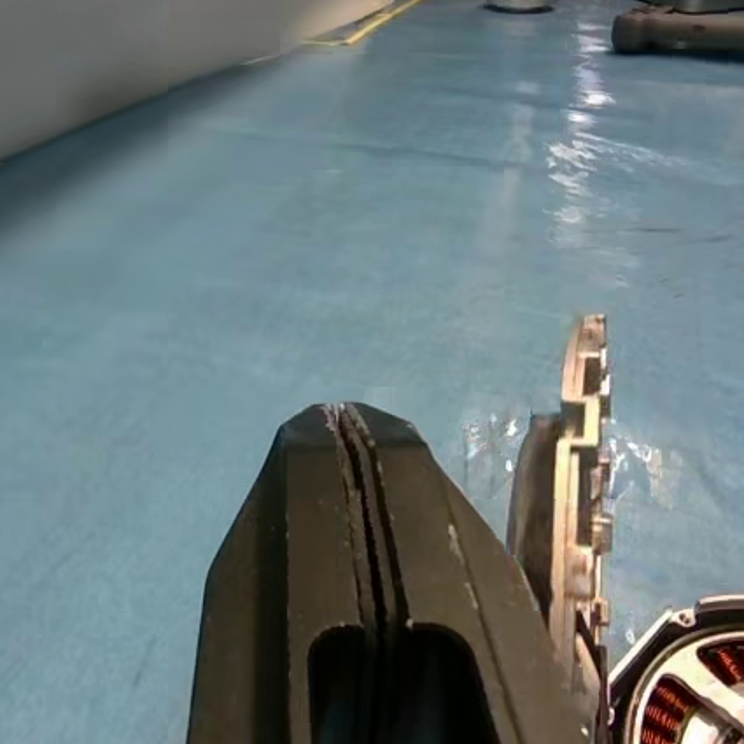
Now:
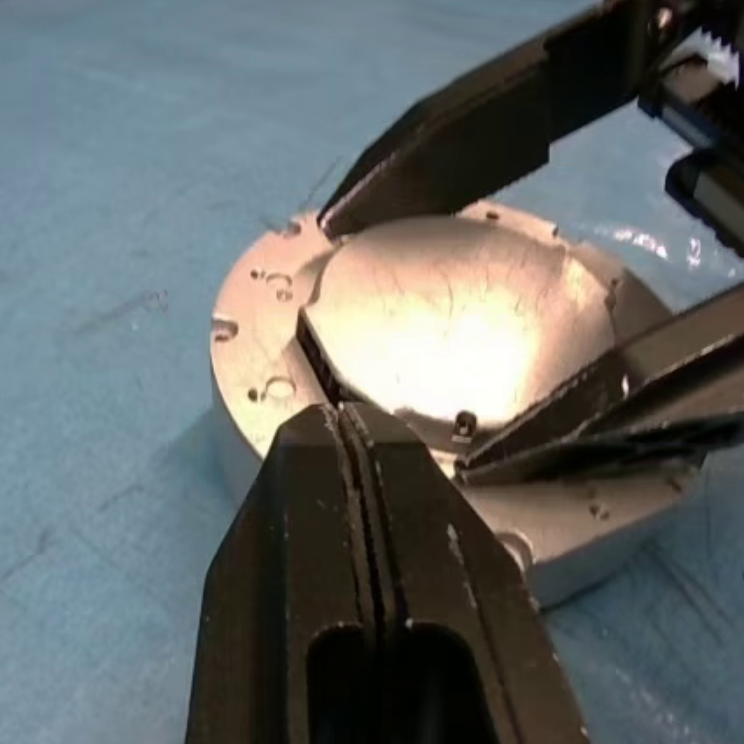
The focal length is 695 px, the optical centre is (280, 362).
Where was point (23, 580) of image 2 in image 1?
out of view
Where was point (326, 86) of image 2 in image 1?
[409, 326]
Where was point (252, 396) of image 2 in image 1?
out of view
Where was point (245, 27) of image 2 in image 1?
[297, 257]
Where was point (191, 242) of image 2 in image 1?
hidden
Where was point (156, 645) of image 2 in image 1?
out of view
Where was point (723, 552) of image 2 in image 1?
out of view
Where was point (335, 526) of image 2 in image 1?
on the gripper
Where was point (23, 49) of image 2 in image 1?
[94, 319]
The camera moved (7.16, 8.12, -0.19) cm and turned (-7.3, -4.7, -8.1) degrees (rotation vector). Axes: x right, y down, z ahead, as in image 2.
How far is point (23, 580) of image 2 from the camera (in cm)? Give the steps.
In image 1: out of view, so can't triangulate
Depth: about 13.4 cm
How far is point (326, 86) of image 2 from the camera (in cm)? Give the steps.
In image 1: (409, 326)
Lens distortion: small
With the camera's turn undone = (409, 326) rotated by (7.3, 4.7, 8.1) degrees = (481, 258)
Parallax in y = 258 - 86 = 172 px
Pixels from centre = 258 - 362 = -104 px
Depth = (focal length * move down - pixels from centre * move ahead) / parallax = (695 * 8.12 - (-104) * (-0.19)) / 172 = (5643.4 - 19.76) / 172 = 5623.64 / 172 = 32.7 cm
